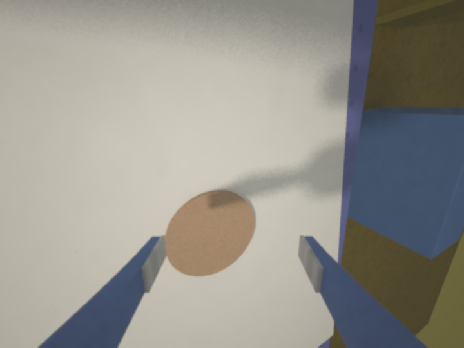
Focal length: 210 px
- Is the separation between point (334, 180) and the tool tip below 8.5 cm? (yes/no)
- No
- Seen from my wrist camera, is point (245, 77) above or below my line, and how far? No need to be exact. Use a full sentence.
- In the wrist camera image, the vertical offset of point (245, 77) from the gripper's pointing line is 11 cm up.
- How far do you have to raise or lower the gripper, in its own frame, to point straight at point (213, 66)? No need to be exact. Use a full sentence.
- To bring the jaws onto point (213, 66) vertically in the wrist view, the gripper should travel 12 cm up.
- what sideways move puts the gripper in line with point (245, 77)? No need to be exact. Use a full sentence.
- Laterally, point (245, 77) lies away from the gripper tips by 1 cm to the right.
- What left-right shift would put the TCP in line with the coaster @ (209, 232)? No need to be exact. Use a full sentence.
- Measured left/right from the fingertips, the coaster sits 2 cm to the left.
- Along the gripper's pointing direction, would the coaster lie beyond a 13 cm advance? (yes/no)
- No
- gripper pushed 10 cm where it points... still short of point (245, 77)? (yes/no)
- No
